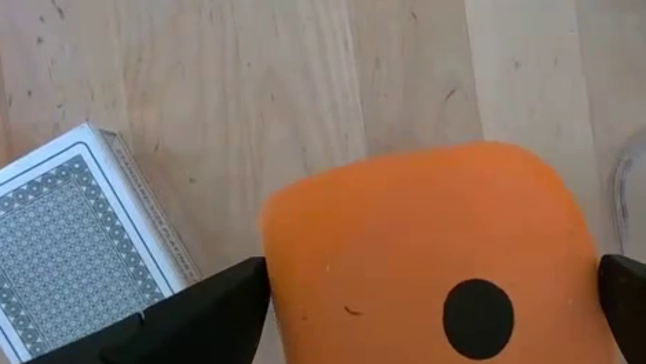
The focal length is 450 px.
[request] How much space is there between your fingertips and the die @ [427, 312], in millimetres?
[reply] about 12 millimetres
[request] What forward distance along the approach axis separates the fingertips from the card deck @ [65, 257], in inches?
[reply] about 1.7 inches
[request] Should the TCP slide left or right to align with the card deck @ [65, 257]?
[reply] left
